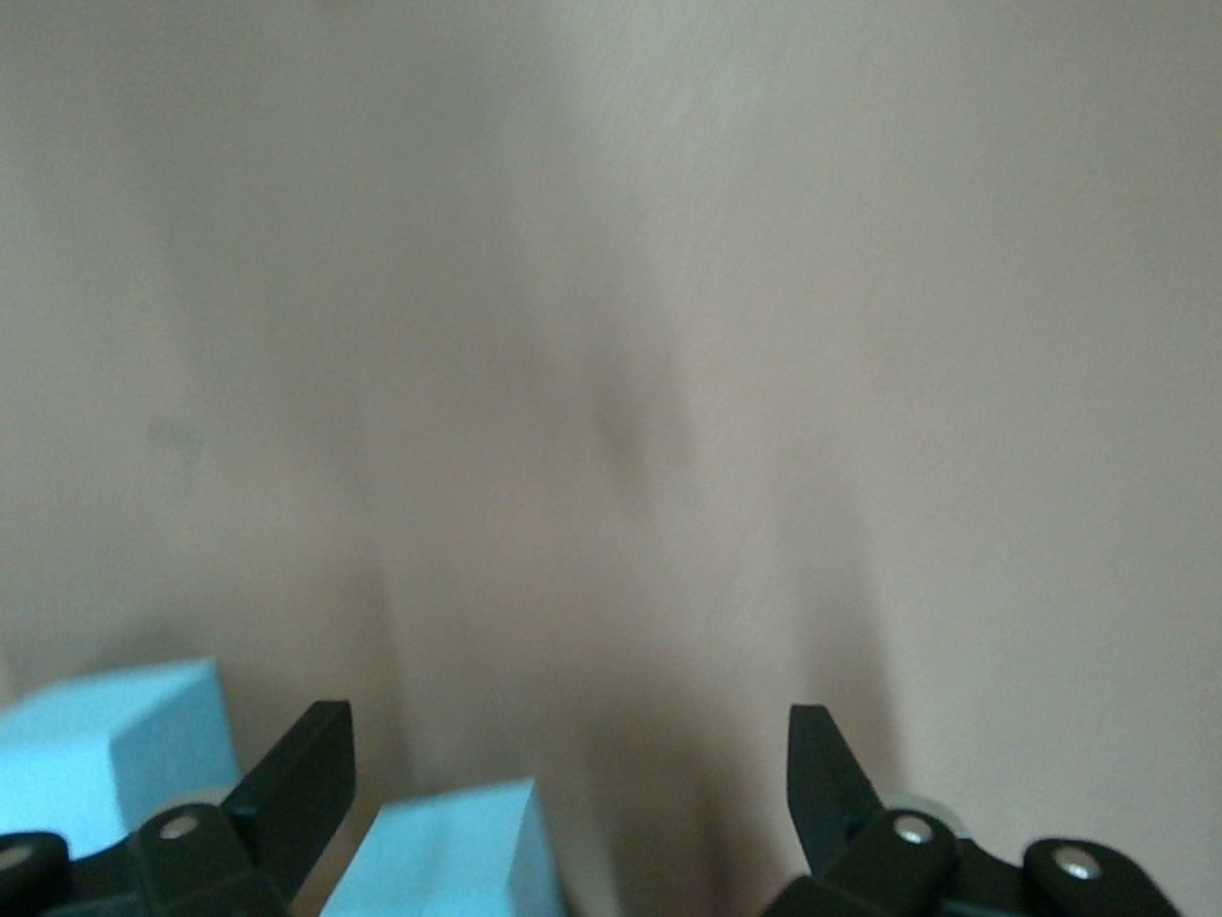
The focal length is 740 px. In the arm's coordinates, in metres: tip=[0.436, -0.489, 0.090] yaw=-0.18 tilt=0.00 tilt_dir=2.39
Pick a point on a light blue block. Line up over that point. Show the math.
Light blue block: pixel (455, 854)
Where the gripper would land: (588, 616)
Error right in the image ~ -0.041 m
Error up in the image ~ -0.062 m
Image right, in the arm's axes = (cos(yaw), sin(yaw)) = (cos(-0.18), sin(-0.18)) = (0.984, -0.179)
Image up, in the arm's axes = (-sin(yaw), cos(yaw)) = (0.179, 0.984)
Move = error right * image right + error up * image up = -0.041 * (0.984, -0.179) + (-0.062) * (0.179, 0.984) = (-0.051, -0.054) m
New position = tip + move = (0.436, -0.489) + (-0.051, -0.054) = (0.385, -0.543) m
Length of the move = sqrt((-0.051)**2 + (-0.054)**2) = 0.074 m
Lined up already (within 0.02 m)? 0.074 >= 0.02, so no
